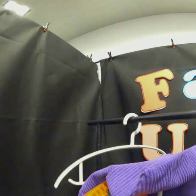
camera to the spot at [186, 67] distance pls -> 0.784 metres
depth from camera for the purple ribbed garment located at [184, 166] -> 0.096 metres
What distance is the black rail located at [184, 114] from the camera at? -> 0.233 metres
